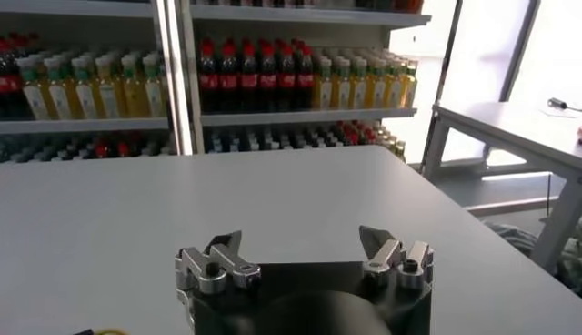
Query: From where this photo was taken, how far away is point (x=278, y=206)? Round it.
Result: 45 centimeters
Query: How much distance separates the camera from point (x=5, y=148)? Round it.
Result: 112 centimeters
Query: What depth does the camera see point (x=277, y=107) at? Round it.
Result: 117 centimeters
